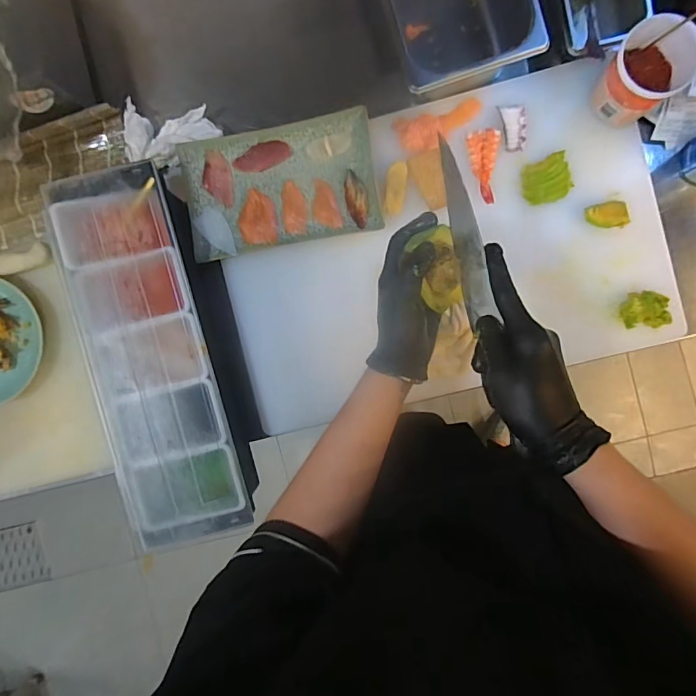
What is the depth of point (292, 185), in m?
0.606
